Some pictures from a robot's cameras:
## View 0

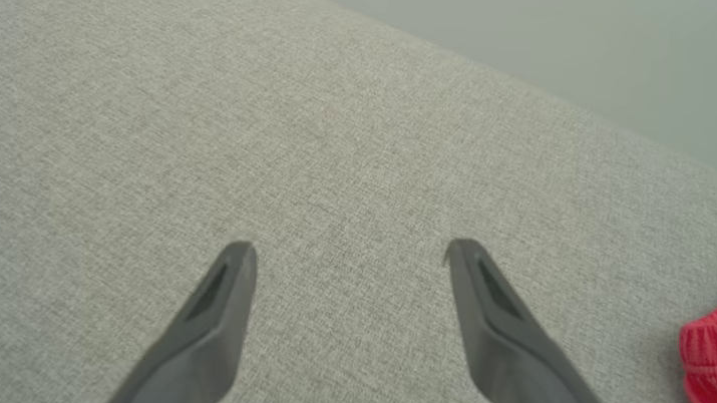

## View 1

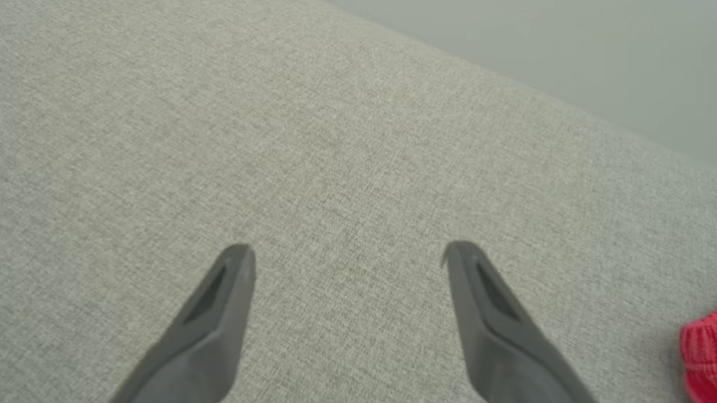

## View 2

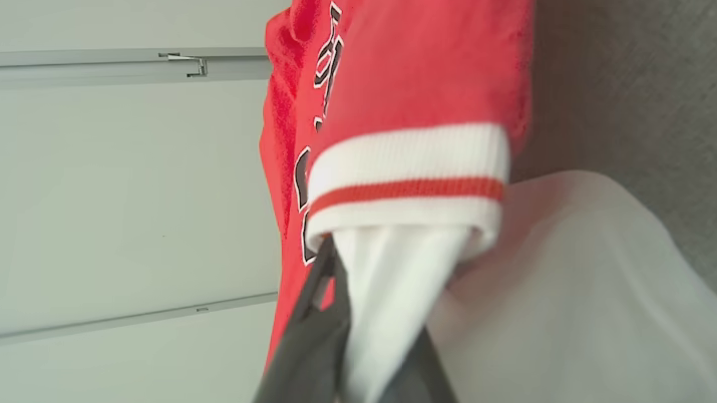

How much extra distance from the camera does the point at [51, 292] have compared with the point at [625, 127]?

Estimated 41.5 inches.

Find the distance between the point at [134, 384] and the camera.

Approximately 50.1 inches.

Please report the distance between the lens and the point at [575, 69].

Roughly 5.3 inches from the viewpoint.

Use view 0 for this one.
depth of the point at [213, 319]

About 3.2 inches from the camera.

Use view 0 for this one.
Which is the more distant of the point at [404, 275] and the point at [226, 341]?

I think the point at [404, 275].

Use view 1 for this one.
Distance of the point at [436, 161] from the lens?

It's about 9.9 inches away.

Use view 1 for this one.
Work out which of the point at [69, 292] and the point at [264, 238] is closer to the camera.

Looks like the point at [69, 292].

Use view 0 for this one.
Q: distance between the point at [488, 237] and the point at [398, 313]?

The distance is about 2.3 inches.

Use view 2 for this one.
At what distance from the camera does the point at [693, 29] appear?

Its depth is about 4.3 inches.

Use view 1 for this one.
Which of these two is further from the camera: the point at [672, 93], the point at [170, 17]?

The point at [672, 93] is more distant.

